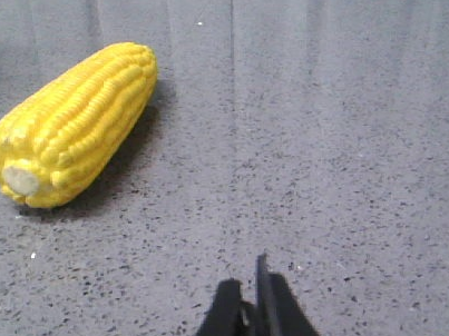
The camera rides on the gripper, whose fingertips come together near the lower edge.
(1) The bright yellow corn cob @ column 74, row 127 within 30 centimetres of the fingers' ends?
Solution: Yes
